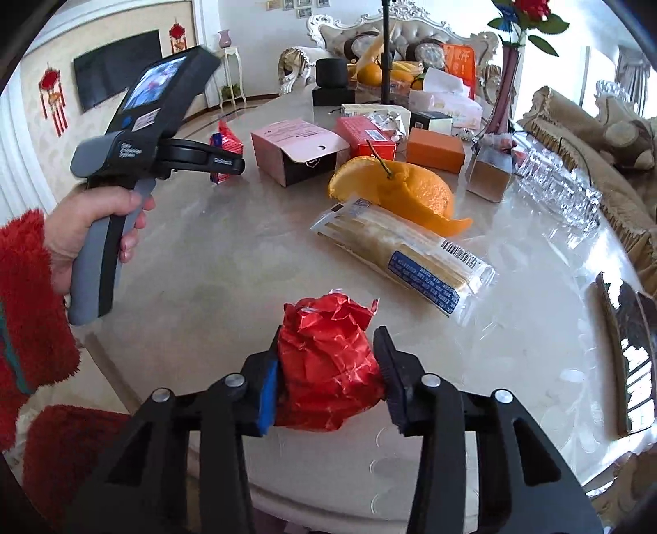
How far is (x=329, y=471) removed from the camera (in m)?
0.09

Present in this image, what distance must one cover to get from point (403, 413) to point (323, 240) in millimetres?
137

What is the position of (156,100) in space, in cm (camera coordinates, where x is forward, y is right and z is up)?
(10.0, -10.9, 10.4)

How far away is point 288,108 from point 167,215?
16.80 inches

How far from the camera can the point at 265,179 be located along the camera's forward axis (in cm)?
25.0

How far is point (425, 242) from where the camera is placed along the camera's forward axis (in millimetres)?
147

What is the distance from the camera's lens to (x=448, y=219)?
0.505ft

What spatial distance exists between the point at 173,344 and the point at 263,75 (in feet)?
12.74

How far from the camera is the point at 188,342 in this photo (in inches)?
5.09

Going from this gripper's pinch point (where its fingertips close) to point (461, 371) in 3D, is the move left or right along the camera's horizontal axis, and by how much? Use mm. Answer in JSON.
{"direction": "right", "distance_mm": 68}

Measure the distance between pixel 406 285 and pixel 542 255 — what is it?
14.8 centimetres

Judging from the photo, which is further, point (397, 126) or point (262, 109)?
point (262, 109)

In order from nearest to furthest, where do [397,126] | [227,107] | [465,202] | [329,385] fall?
[329,385]
[465,202]
[397,126]
[227,107]

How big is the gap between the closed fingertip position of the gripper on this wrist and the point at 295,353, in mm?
42

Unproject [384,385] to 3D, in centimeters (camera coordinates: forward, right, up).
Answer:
(8.7, 2.0, -4.4)

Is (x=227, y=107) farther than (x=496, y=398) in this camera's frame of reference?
Yes

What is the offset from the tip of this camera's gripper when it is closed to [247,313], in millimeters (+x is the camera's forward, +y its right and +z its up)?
(14, -52, 10)

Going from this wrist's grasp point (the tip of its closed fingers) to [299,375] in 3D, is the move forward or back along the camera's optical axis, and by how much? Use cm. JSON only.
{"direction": "back", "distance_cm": 4.5}

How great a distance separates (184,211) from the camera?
0.22 metres

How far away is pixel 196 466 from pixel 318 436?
0.224ft

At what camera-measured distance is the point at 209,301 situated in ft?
0.49

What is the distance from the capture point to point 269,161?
23.3 centimetres

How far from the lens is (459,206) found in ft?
0.70

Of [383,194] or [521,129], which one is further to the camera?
[521,129]

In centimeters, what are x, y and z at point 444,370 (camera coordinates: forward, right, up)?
(11.6, 5.9, -5.3)

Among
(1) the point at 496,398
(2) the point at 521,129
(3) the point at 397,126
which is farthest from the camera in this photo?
(2) the point at 521,129

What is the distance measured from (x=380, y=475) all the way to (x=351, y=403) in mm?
46
